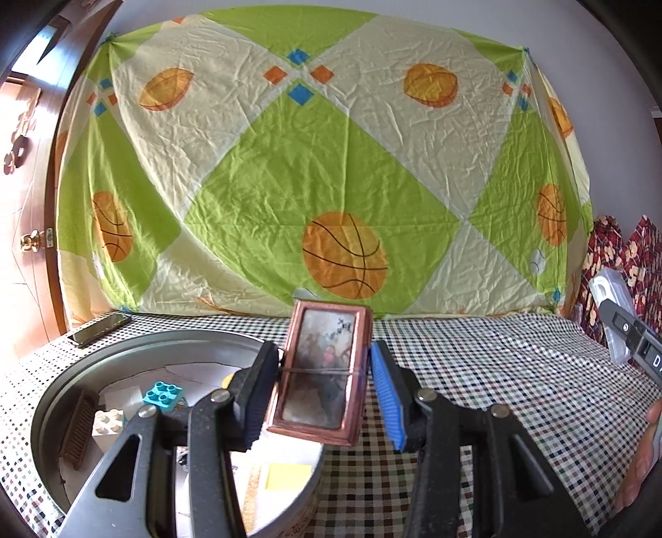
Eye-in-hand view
In camera coordinates, the surface at (x=343, y=441) has a depth of ninety-four millimetres.
Seen from the camera, the surface at (x=174, y=141) lies at a depth of three hundred seventy-six millimetres.
The depth at the surface at (x=459, y=212) is four hundred thirty-four millimetres.
